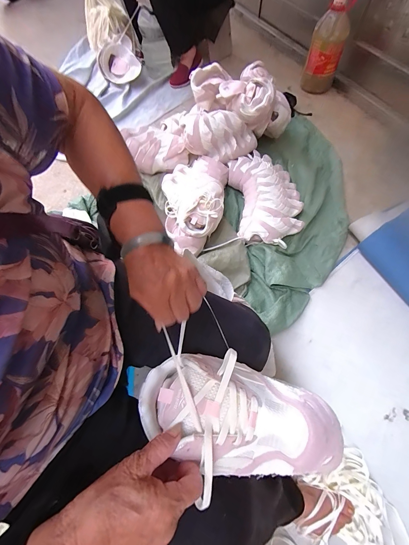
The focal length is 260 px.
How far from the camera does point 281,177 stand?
946mm

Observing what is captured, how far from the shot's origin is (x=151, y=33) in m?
1.27

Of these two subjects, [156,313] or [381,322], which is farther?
[381,322]

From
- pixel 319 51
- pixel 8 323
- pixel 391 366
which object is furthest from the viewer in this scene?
pixel 319 51

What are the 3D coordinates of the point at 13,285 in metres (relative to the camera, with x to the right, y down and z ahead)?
(-0.155, 0.011, 0.209)

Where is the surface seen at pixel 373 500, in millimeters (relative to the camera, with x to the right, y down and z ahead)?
(379, 511, 578)

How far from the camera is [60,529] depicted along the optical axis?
0.20m

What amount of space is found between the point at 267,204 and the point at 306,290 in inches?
12.19

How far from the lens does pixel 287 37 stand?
153.9 cm

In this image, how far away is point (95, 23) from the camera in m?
1.32

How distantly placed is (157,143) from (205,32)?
0.85 meters

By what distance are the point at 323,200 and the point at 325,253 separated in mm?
221

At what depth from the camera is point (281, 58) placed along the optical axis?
153.3cm

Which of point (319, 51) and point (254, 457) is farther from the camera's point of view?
point (319, 51)

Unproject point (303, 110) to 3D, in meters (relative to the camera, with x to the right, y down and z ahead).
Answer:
(0.482, -0.794, 1.262)

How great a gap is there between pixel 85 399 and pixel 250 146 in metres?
1.01

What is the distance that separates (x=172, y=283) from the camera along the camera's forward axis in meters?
0.28

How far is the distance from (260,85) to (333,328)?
0.85 metres

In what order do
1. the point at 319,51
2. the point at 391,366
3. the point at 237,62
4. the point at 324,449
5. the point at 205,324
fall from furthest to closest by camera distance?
the point at 237,62, the point at 319,51, the point at 391,366, the point at 205,324, the point at 324,449

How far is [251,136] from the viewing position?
1.01m

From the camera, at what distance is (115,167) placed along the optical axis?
0.31m

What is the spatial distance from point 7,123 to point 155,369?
29.8 cm
